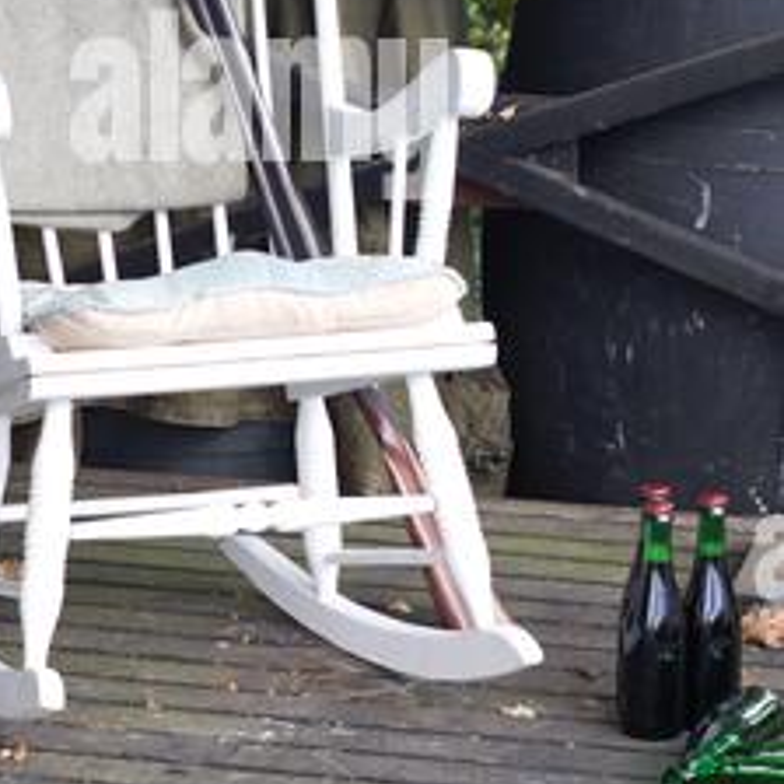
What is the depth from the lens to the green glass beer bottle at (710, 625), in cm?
585.7
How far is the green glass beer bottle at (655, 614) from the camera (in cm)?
583.9
